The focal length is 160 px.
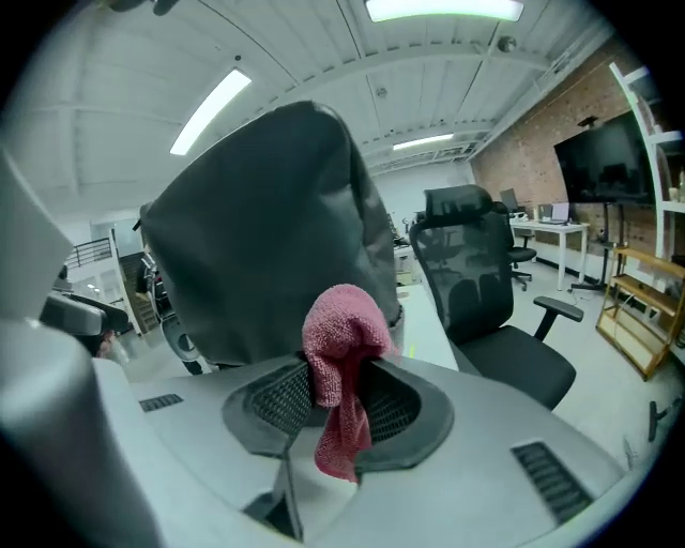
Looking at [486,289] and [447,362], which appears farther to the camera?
[486,289]

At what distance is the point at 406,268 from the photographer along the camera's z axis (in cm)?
271.6

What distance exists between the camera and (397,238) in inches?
67.71

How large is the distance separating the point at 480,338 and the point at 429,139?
3.428 metres

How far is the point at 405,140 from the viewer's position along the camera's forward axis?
8.769 feet

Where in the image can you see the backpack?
(269, 245)

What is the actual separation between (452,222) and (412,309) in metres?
0.457

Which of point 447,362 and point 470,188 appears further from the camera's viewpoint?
point 470,188

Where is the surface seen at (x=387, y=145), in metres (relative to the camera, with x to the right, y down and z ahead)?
(1.022, -2.656, 2.825)

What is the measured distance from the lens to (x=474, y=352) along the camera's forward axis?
1.744 ft

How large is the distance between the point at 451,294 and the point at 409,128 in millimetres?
3648

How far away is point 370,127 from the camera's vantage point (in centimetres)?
240.3

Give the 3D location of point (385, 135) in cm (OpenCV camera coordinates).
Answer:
(96.2, -281.7, 270.8)

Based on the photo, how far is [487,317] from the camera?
59.6cm

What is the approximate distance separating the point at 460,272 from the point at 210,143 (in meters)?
3.191

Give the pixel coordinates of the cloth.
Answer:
(340, 343)

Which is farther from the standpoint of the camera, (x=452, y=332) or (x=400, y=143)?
(x=400, y=143)

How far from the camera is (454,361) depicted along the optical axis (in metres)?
0.255

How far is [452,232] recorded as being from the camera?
62.2 cm
